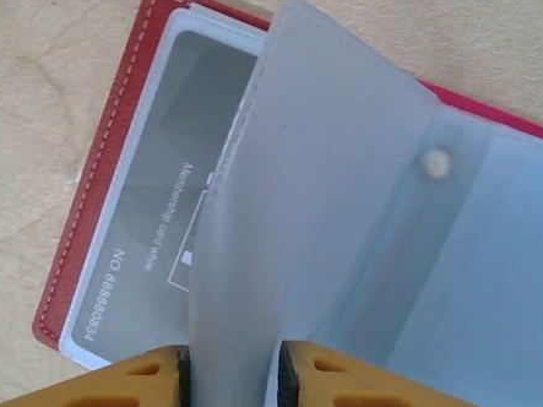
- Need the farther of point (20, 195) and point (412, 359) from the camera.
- Point (20, 195).
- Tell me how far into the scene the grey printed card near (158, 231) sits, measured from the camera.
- 120 millimeters.
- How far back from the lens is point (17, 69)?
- 133 millimeters.
